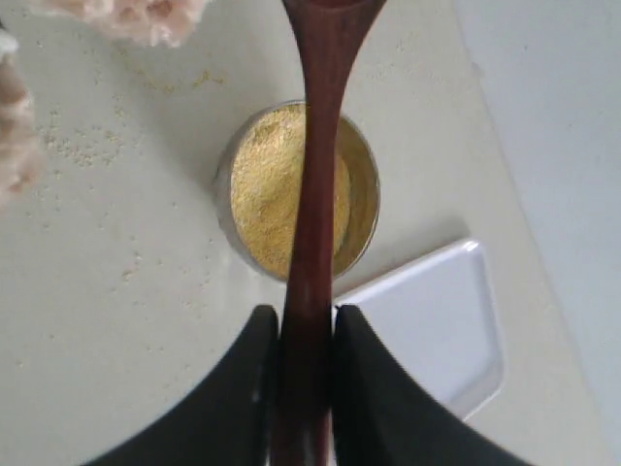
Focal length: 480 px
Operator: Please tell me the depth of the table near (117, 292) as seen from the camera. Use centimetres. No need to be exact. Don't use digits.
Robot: Thirty-three centimetres
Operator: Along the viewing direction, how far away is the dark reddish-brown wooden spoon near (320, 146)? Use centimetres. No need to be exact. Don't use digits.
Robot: Eleven centimetres
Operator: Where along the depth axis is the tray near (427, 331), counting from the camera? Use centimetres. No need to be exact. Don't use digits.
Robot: Fifty-two centimetres
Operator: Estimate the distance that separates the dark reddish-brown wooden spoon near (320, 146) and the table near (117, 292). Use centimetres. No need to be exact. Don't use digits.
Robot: Twenty-six centimetres
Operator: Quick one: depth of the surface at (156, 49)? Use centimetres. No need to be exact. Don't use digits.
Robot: Thirty-four centimetres
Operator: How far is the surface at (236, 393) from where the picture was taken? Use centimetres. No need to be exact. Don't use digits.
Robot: Eight centimetres
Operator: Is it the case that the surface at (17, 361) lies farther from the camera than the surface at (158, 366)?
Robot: No
